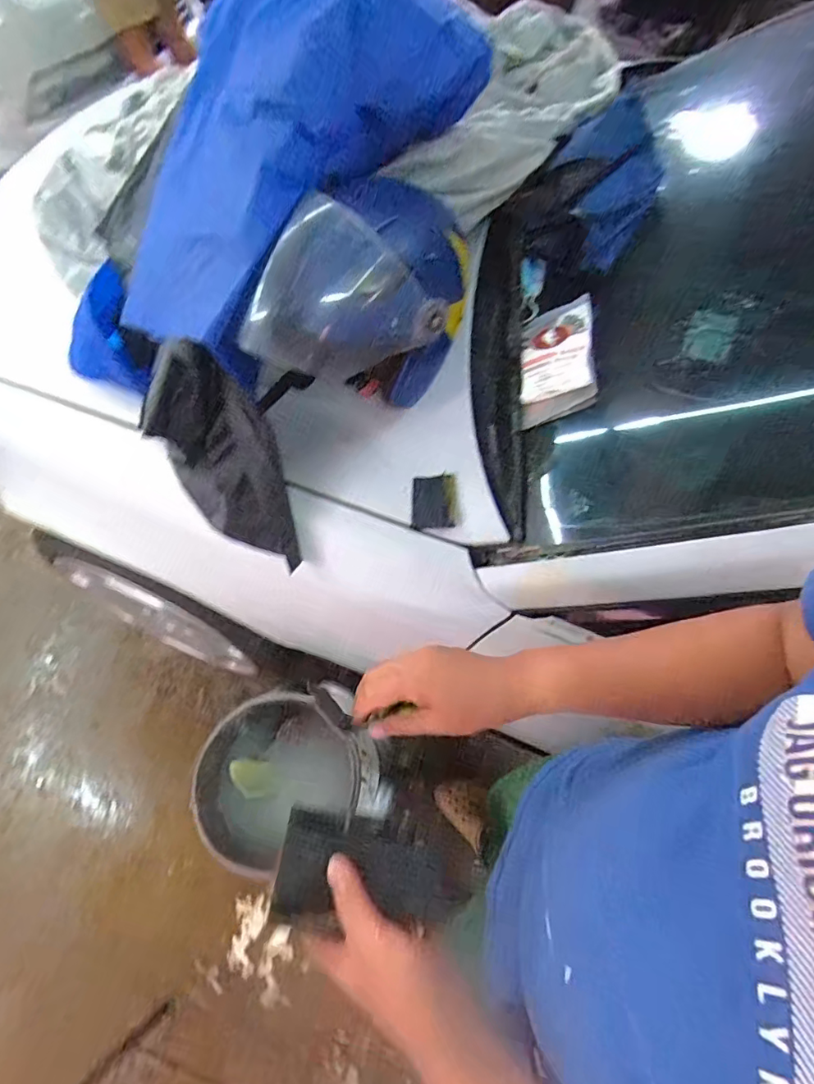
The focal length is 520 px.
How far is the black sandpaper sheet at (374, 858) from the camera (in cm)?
44.0
